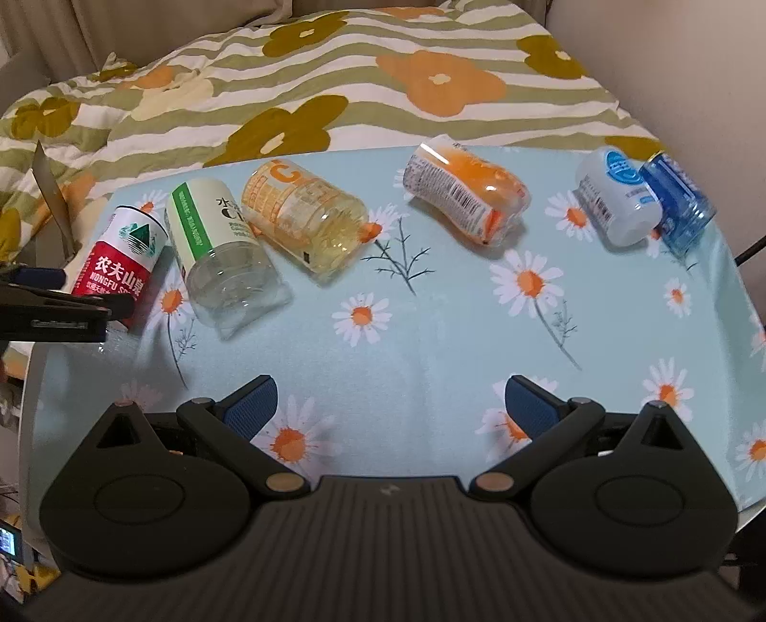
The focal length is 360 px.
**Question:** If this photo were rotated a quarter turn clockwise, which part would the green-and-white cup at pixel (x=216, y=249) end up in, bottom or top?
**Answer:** Top.

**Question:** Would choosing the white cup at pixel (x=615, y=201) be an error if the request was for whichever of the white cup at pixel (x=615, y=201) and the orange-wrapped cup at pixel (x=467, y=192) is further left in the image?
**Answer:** Yes.

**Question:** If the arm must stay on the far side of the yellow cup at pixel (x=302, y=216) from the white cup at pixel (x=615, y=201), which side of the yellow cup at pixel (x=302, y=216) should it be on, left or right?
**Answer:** Left.

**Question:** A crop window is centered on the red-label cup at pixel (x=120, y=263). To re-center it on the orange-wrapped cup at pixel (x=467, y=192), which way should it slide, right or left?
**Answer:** Right.

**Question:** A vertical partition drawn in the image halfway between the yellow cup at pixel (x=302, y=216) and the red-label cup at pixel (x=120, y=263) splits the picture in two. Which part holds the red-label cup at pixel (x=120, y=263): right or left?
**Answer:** Left.

